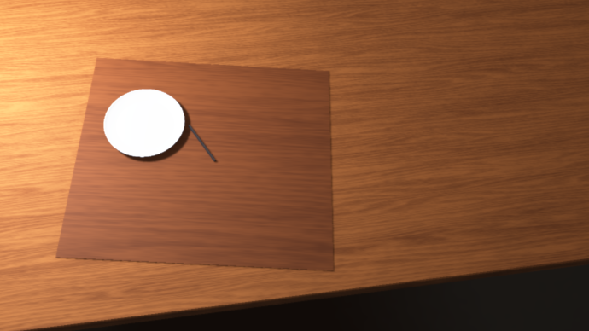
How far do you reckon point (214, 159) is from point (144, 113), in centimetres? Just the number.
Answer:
15.6
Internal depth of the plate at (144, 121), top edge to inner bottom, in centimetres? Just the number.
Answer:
0.9
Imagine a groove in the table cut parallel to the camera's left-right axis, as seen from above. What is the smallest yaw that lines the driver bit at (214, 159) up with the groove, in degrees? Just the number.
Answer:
54
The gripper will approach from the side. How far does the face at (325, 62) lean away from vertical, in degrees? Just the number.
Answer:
90
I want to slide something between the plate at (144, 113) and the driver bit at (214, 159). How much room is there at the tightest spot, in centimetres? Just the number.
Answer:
1.1
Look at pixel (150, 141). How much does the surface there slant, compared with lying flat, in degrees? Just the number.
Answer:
0
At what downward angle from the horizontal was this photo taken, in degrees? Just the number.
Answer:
61
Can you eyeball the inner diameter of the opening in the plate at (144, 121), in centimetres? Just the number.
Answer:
13.4
